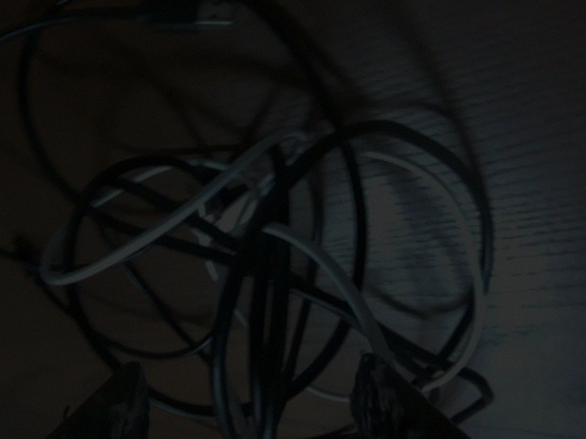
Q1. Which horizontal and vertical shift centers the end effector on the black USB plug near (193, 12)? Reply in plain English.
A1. That's 1.8 centimeters to the left and 7.0 centimeters up.

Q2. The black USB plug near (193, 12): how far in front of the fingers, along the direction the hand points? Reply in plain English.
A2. Approximately 12.7 centimeters.

